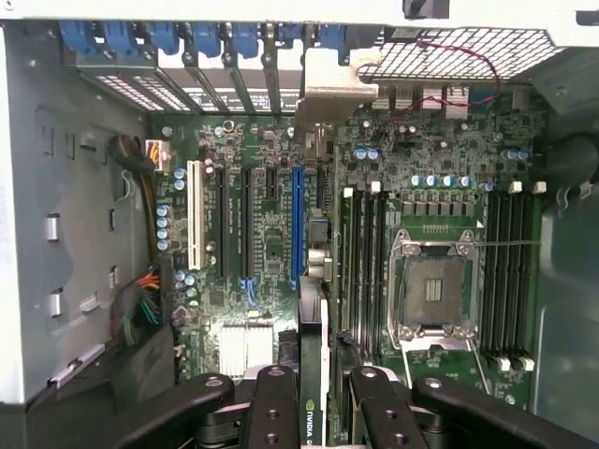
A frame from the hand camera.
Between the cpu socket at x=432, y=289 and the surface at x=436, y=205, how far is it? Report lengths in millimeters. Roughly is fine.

About 71 mm

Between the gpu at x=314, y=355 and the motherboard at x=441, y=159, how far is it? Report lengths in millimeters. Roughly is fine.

About 231 mm

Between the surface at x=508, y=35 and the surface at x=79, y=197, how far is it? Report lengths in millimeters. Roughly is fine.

About 245 mm

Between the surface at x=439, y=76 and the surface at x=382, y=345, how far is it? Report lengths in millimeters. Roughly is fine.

About 216 mm

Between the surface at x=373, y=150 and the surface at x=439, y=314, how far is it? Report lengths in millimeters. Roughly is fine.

About 149 mm

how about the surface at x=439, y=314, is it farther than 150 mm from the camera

Yep

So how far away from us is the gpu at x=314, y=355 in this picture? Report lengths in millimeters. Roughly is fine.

About 128 mm

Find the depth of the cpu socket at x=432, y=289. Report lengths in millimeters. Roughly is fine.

About 311 mm

